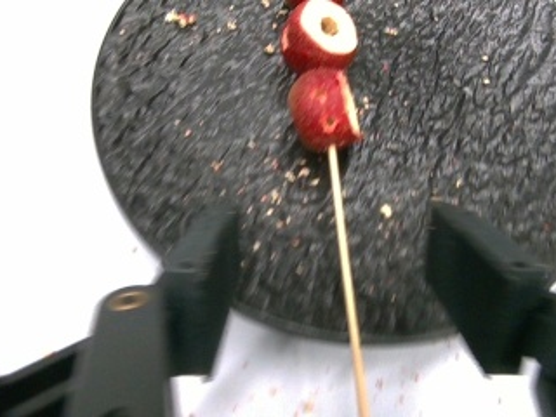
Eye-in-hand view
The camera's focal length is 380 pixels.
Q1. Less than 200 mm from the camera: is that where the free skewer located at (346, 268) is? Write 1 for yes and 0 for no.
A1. 1

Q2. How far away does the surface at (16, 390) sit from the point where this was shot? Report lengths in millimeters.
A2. 62 mm

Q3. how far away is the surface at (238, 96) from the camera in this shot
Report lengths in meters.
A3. 0.160 m

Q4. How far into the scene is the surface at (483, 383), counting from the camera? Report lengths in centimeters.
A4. 13.0 cm

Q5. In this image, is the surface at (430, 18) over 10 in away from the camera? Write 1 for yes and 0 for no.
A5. 0

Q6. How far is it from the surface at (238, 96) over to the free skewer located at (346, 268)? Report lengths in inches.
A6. 3.4 in

